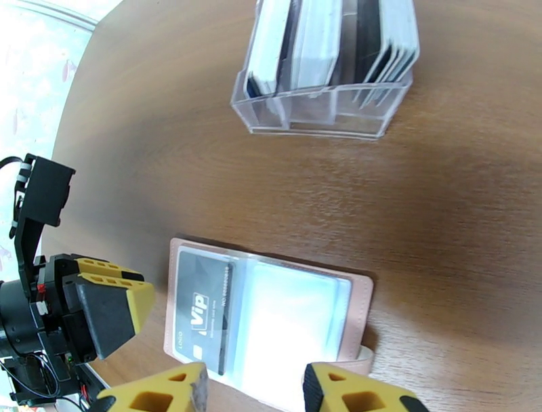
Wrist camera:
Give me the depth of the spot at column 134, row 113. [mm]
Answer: 283 mm
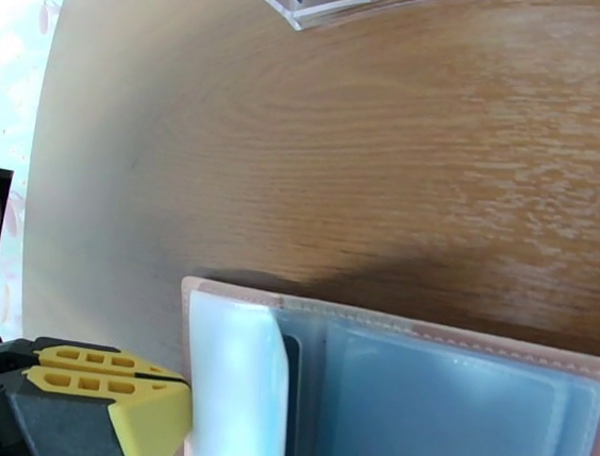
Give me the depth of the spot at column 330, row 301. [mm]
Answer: 120 mm
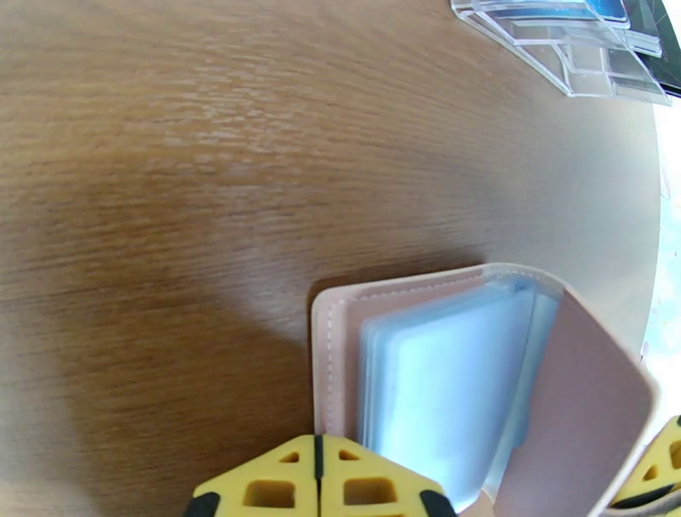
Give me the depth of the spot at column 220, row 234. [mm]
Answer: 70 mm
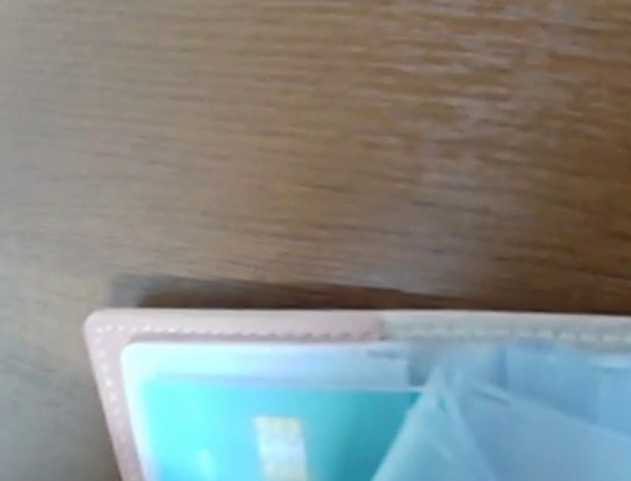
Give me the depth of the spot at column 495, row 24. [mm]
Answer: 83 mm
